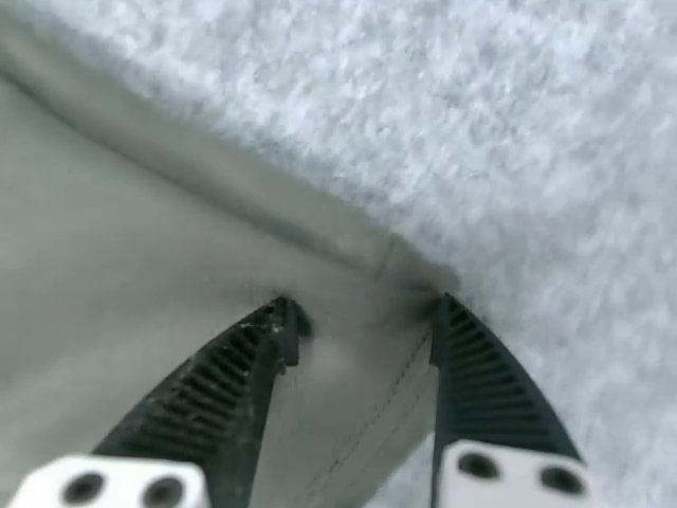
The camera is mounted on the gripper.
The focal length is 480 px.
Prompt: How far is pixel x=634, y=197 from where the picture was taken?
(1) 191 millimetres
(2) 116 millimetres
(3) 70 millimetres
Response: (2) 116 millimetres

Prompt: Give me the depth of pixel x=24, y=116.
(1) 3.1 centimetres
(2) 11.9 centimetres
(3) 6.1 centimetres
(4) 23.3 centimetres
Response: (2) 11.9 centimetres

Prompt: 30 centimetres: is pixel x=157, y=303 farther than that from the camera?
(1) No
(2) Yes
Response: (1) No

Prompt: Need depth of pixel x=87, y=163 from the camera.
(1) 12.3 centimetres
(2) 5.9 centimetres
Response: (1) 12.3 centimetres

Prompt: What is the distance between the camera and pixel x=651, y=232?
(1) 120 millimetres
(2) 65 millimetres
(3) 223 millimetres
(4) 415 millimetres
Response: (1) 120 millimetres

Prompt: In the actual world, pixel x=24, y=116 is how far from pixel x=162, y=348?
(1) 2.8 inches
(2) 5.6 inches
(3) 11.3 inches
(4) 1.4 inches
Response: (1) 2.8 inches

